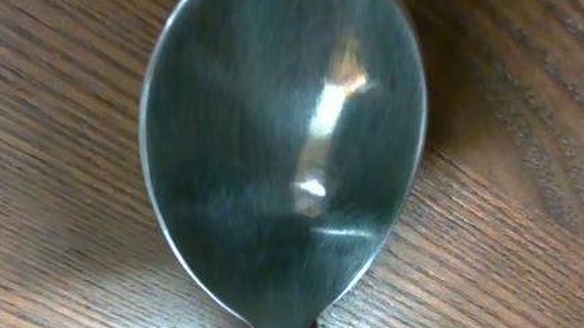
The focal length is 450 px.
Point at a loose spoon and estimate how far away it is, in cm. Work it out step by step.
Position in the image: (282, 167)
Edges: (155, 207), (400, 207)
Size in the image = 400 - 155 = 245 px
Real size ≈ 4.4 cm
Depth = focal length · real size / size in the image = 450 · 4.4 / 245 = 8.1 cm
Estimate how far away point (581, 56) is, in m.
0.076
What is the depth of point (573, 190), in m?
0.086
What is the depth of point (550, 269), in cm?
9.3
